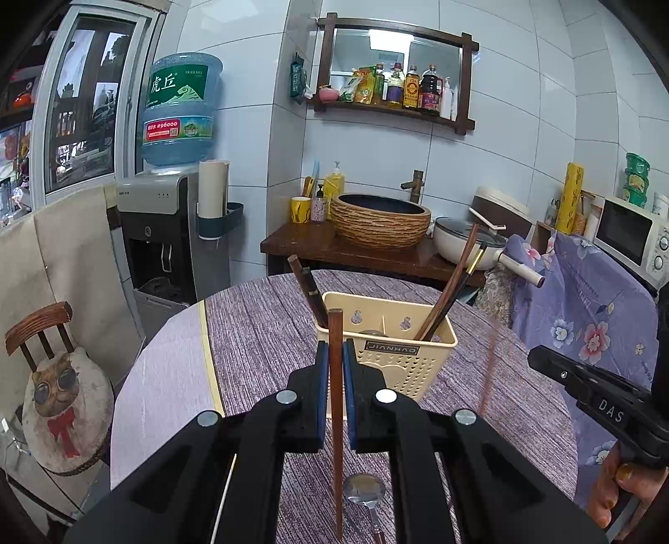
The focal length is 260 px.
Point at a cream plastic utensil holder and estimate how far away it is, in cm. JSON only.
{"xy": [391, 350], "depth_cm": 23.3}
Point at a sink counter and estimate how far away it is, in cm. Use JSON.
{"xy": [362, 257], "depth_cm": 80.9}
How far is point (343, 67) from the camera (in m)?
0.889
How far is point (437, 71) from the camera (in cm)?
81.1
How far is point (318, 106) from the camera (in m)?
0.966
